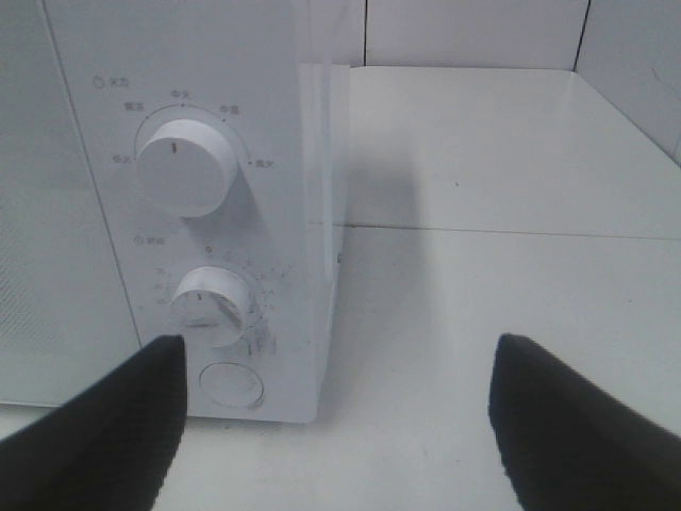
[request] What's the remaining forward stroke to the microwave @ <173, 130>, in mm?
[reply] roughly 107 millimeters
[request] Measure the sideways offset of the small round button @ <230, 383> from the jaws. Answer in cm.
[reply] left by 5.8 centimeters
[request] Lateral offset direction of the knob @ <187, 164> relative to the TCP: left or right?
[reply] left
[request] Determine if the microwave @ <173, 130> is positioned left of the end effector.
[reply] yes
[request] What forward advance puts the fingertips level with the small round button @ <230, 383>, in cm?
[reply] roughly 14.6 centimeters
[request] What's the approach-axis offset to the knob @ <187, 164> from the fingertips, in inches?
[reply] roughly 4.0 inches
